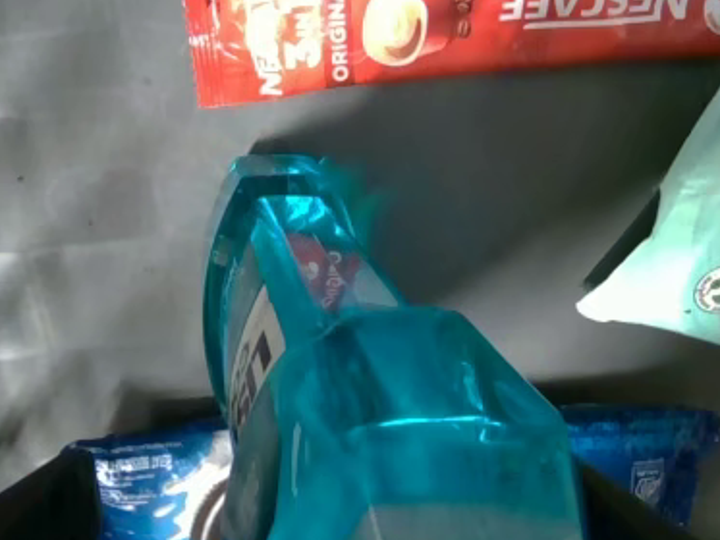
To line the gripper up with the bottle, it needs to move 0.4 in to the right.
